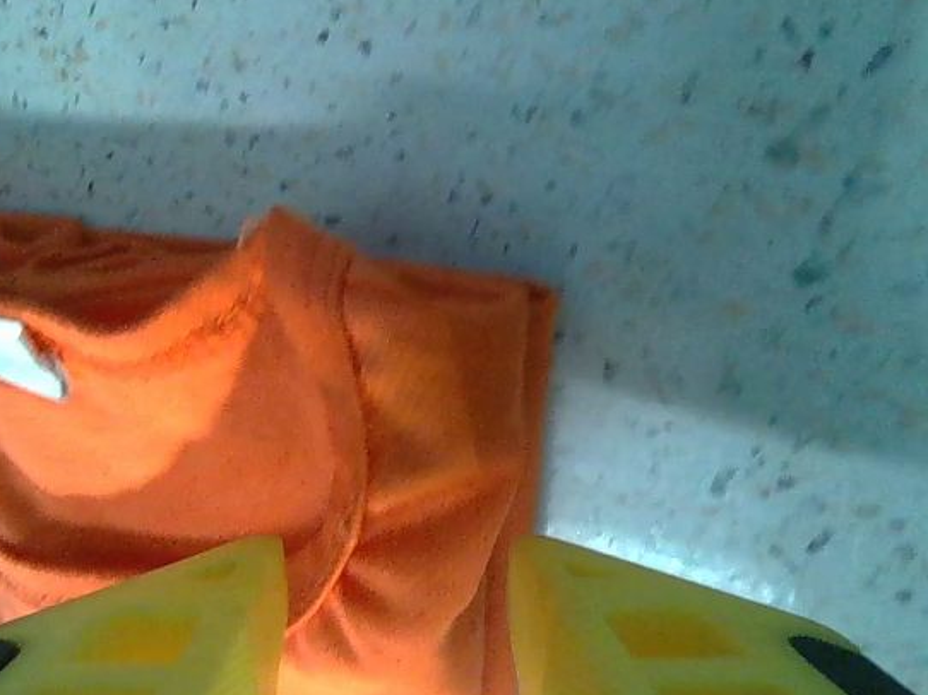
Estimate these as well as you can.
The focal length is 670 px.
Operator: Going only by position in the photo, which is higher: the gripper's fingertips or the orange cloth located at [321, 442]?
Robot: The orange cloth located at [321, 442].
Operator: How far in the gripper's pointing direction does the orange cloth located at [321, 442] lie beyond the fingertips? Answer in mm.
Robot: 25
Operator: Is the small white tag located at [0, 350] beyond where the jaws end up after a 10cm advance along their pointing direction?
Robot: No.
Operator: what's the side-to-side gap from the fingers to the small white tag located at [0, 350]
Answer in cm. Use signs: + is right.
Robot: -7.5
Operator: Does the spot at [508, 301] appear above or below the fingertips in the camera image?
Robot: Above.
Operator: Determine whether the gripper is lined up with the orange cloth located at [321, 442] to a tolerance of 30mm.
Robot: Yes.
